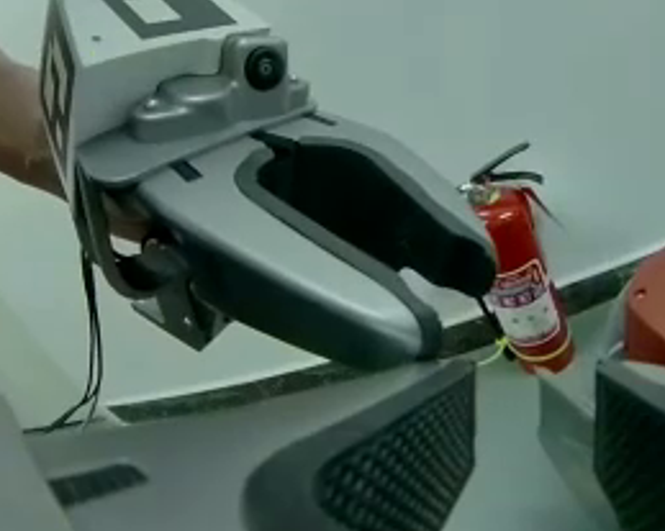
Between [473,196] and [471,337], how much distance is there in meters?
0.425

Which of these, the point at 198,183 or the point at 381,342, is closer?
the point at 381,342

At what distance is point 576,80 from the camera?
49.0 cm

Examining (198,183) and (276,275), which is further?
(198,183)

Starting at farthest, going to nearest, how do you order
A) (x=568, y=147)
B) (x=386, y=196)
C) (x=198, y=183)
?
(x=568, y=147)
(x=386, y=196)
(x=198, y=183)

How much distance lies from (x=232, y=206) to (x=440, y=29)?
548 mm

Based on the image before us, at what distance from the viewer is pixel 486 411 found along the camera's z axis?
757 mm

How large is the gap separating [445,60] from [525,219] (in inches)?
11.42

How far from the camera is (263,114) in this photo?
0.162 meters

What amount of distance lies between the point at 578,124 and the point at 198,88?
0.626 metres

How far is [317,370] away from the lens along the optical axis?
1033 millimetres

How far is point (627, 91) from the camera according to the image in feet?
1.540

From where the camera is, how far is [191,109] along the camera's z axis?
0.140 meters

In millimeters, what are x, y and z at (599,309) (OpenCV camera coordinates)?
(583, 130, 745)

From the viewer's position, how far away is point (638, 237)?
63.0 cm

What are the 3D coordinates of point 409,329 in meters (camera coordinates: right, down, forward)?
(0.018, 0.016, 0.098)

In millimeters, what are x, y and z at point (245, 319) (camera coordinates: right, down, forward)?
(-25, 16, 123)

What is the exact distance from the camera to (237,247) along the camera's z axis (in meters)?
0.111

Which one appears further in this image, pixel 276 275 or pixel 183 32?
pixel 183 32

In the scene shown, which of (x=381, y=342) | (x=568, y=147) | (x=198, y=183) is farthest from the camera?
(x=568, y=147)

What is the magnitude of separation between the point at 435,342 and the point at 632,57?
663 mm

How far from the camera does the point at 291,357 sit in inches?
40.40

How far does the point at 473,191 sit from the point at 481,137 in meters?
0.116
